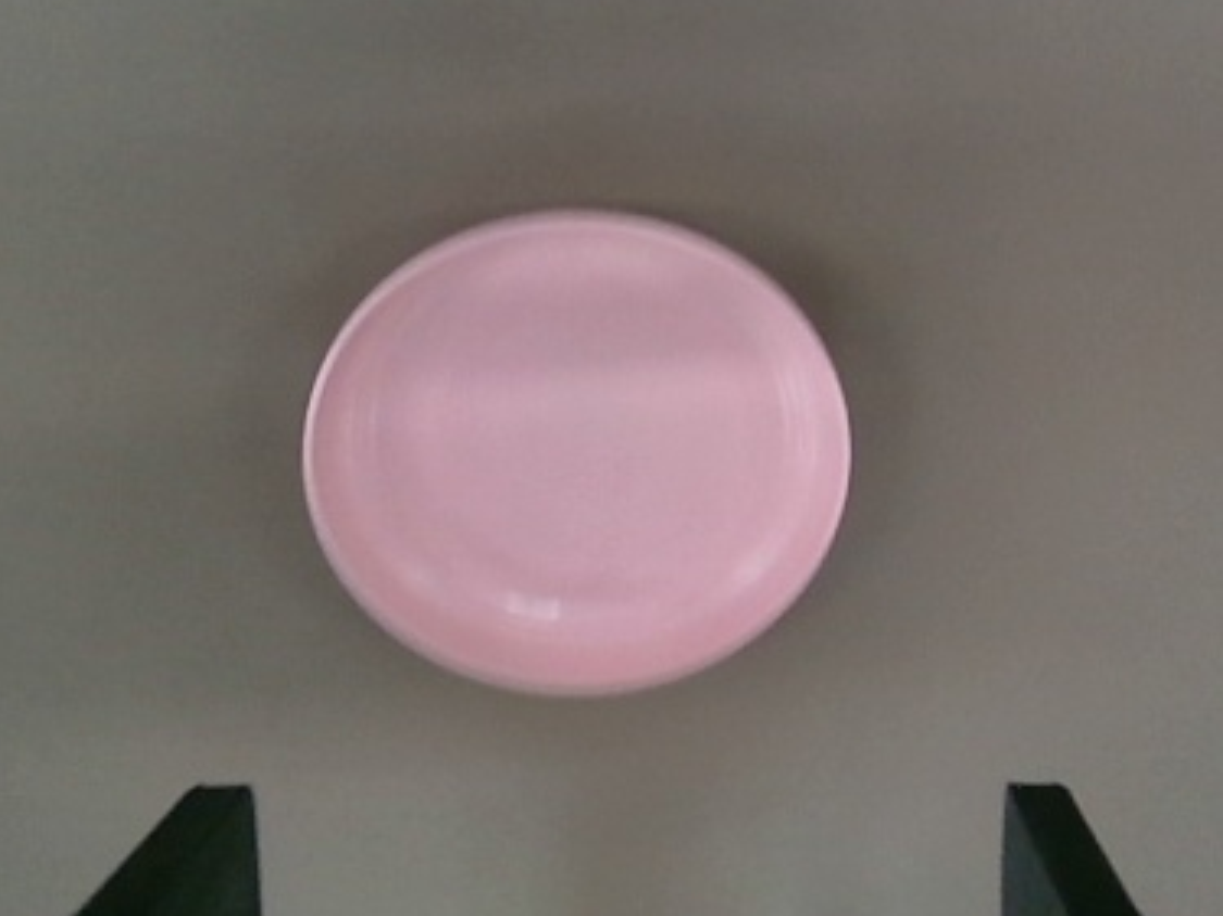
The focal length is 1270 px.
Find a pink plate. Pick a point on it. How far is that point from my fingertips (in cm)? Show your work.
Where the fingertips would meet: pixel (635, 811), depth ~ 16.4 cm
Pink plate: pixel (578, 425), depth ~ 47.9 cm
Forward = object depth - fingertip depth = 47.9 - 16.4 = 31.5 cm
Right of the fingertips ~ -4.1 cm
Down from the fingertips ~ -2.7 cm
Total distance = sqrt(forward**2 + right**2 + down**2) = sqrt(31.5**2 + (-4.1)**2 + (-2.7)**2) = 31.9 cm
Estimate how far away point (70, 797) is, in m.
0.533
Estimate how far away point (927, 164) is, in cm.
45.2
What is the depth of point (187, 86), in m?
0.418
